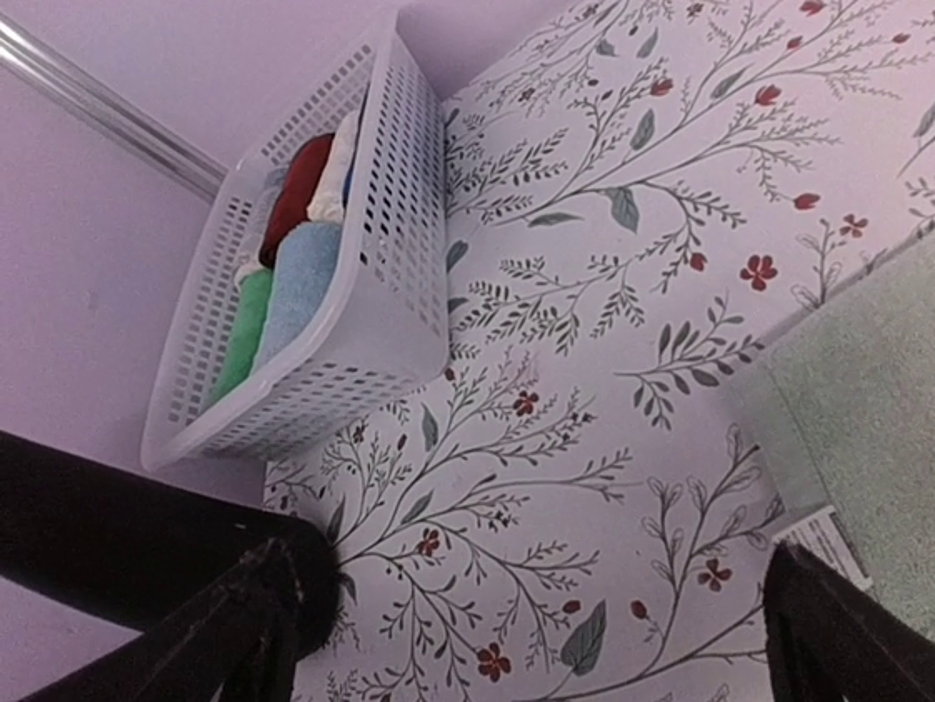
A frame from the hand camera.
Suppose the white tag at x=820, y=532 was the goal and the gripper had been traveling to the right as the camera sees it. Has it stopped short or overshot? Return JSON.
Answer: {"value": "stopped short"}
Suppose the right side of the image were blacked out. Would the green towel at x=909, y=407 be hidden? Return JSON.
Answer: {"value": "yes"}
